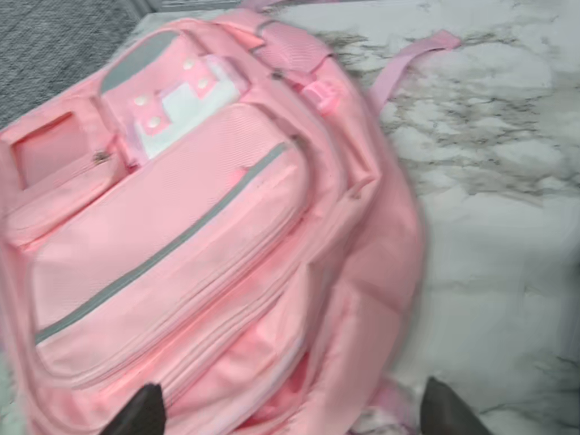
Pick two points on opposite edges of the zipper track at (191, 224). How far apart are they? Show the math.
Actual size ≈ 18.6 cm
Edges: (41, 342), (278, 156)
Size in the image = √((278 − 41)² + (342 − 156)²) = 301 px
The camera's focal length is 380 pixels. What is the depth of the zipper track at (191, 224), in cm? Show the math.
Distance = focal length × actual size / size in the image = 380 × 18.6 / 301 = 23.5 cm
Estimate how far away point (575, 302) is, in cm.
22.0
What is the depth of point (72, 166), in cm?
34.3
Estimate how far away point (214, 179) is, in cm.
26.8
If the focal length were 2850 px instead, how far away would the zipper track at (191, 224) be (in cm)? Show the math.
Distance = focal length × actual size / size in the image = 2850 × 18.6 / 301 = 176.1 cm
